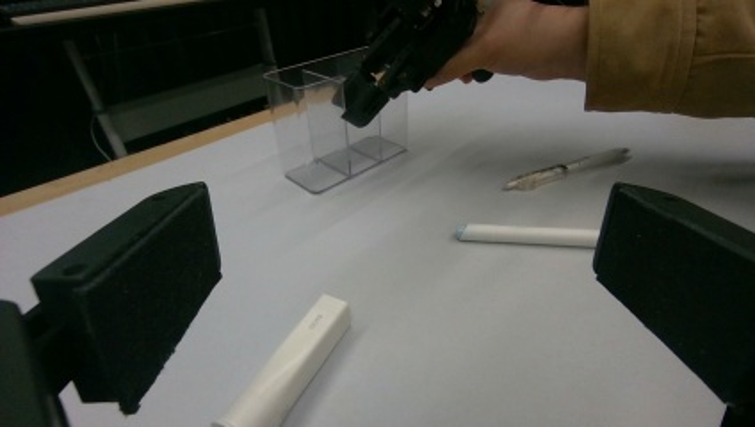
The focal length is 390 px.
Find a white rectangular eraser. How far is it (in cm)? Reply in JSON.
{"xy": [260, 408], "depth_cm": 17.4}
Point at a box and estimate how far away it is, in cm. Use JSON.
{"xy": [328, 150], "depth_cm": 35.5}
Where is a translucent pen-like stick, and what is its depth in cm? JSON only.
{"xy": [527, 182], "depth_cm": 34.8}
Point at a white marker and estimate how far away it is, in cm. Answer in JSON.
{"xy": [577, 237], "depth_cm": 27.8}
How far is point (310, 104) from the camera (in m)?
0.32
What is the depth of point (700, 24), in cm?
28.6
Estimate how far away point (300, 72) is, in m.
0.36
